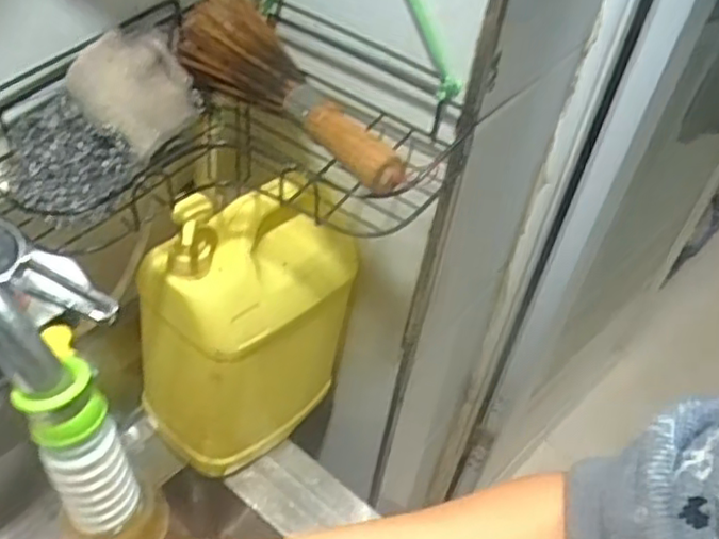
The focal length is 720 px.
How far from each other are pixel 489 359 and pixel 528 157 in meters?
0.366

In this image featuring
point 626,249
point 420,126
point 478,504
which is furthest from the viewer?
point 626,249

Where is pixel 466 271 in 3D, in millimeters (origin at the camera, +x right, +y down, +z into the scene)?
(129, 2, 886)

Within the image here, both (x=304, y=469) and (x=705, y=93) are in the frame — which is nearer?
(x=304, y=469)

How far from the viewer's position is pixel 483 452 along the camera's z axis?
1.285m

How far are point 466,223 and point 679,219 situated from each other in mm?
1067

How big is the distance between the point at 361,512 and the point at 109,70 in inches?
18.81

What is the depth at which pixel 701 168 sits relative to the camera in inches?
62.31

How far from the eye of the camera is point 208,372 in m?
0.610

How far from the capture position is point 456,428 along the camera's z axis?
115.2cm

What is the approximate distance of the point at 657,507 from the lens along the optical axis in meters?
0.341

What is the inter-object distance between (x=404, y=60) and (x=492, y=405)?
0.762 meters

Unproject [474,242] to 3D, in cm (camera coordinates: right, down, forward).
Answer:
(13.4, -3.2, 85.1)

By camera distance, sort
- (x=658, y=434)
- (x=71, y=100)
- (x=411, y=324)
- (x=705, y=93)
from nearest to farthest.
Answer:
(x=658, y=434) < (x=71, y=100) < (x=411, y=324) < (x=705, y=93)

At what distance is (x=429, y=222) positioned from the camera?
615 millimetres

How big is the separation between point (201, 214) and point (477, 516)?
0.944ft

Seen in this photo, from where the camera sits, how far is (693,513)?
33.2 cm

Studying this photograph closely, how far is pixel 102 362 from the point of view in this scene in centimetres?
74.0

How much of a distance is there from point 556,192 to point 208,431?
47.1 cm

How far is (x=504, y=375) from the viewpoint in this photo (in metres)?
1.138

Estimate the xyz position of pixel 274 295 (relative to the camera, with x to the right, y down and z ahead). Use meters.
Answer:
(-0.073, 0.022, 0.612)

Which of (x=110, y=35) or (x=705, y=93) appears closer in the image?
(x=110, y=35)
